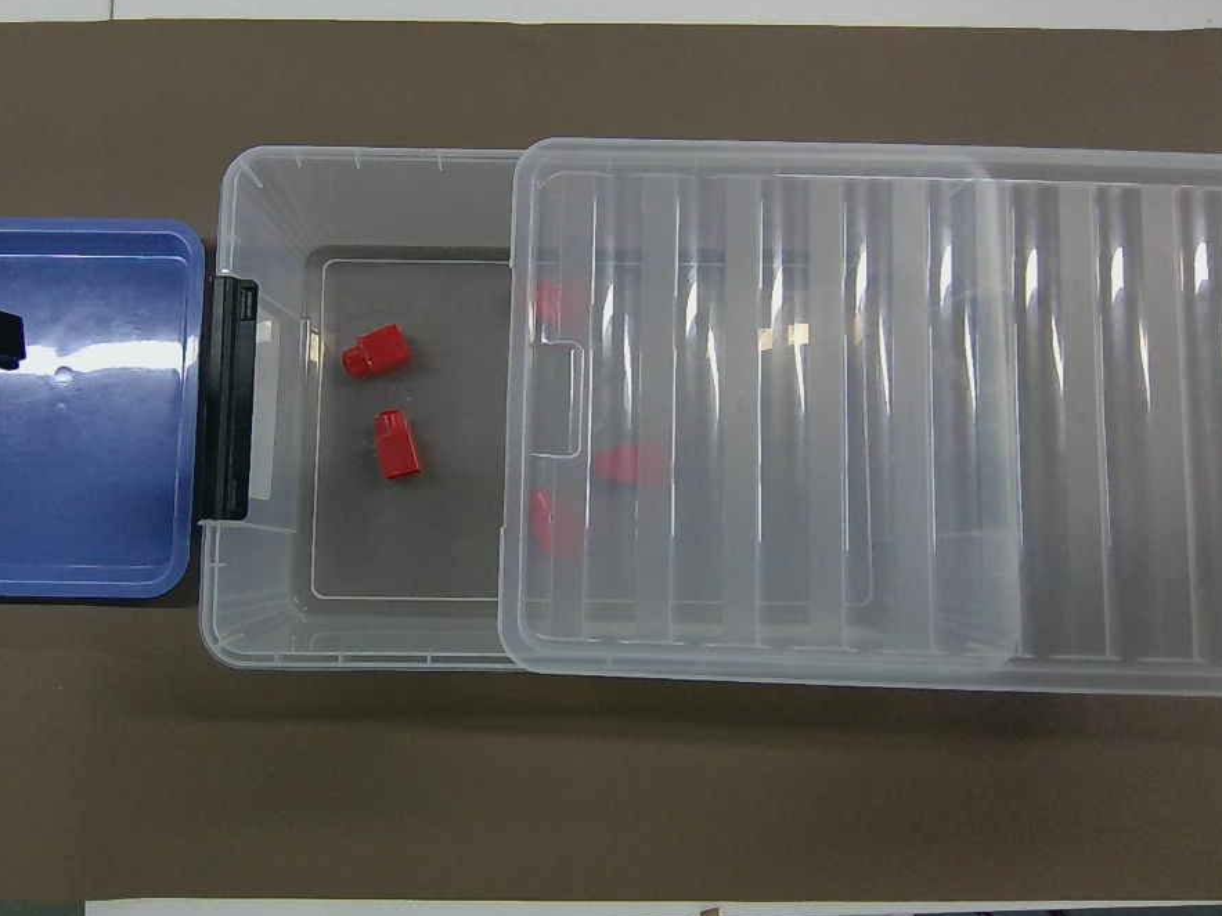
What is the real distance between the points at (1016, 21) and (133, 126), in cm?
84.1
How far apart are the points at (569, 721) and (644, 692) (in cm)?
7.1
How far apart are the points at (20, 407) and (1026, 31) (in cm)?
99.4
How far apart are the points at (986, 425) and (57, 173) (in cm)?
82.2
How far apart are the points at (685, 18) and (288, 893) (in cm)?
87.1
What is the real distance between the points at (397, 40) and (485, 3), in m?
0.093
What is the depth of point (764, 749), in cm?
82.2
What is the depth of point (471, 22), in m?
0.900
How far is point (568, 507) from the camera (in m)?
0.676
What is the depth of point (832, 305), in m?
0.688
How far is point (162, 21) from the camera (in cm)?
89.3
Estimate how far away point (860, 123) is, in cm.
88.7
